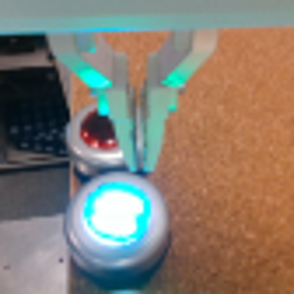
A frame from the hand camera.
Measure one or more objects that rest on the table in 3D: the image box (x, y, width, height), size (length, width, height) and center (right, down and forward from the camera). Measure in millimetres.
- silver dome push light: [66, 172, 102, 108], [65, 63, 45], [-18, 55, 247] mm

